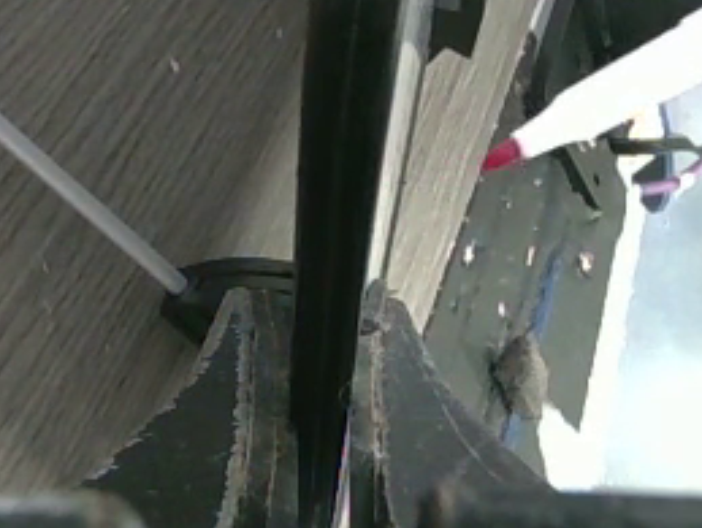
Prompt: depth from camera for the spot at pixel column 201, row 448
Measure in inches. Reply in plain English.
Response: The spot at pixel column 201, row 448 is at a depth of 3.6 inches.

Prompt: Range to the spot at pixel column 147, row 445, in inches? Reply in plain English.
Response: Relative to the camera, the spot at pixel column 147, row 445 sits at a depth of 3.6 inches.

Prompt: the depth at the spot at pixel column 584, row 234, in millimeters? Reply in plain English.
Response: Relative to the camera, the spot at pixel column 584, row 234 sits at a depth of 474 millimeters.

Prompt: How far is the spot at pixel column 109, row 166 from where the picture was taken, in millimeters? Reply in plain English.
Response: The distance from the camera to the spot at pixel column 109, row 166 is 246 millimeters.

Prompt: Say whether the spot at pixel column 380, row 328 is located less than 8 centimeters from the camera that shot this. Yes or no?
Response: No.

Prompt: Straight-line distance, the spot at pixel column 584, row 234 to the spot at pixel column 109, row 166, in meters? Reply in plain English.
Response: The direct distance between the spot at pixel column 584, row 234 and the spot at pixel column 109, row 166 works out to 0.278 meters.

